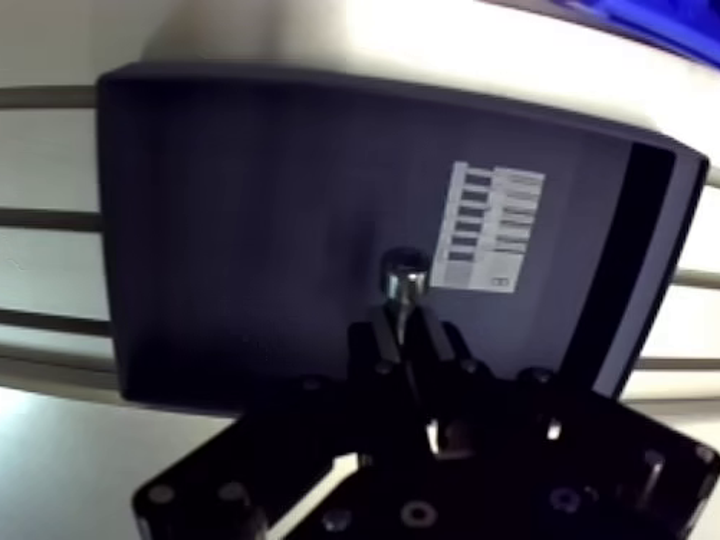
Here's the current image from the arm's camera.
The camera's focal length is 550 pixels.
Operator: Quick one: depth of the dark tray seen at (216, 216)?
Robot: About 19.3 cm
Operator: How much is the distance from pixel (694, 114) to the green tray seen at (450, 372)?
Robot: Not in frame
